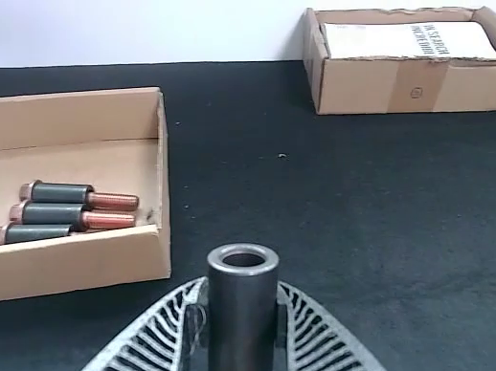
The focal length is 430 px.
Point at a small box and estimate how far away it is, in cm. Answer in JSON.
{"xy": [421, 68], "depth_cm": 36.2}
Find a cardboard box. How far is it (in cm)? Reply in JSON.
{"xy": [67, 258], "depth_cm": 23.7}
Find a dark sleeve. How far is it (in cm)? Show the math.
Pixel: (242, 316)
Endpoints: (207, 315), (275, 316)
Size in pixels = sqrt((275 - 207)^2 + (316 - 315)^2) = 68 px
Real size: about 1.9 cm
Depth = focal length * real size / size in pixels = 430 * 1.9 / 68 = 12.0 cm
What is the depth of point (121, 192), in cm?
32.2
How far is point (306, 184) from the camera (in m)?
0.325
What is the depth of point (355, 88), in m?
0.369
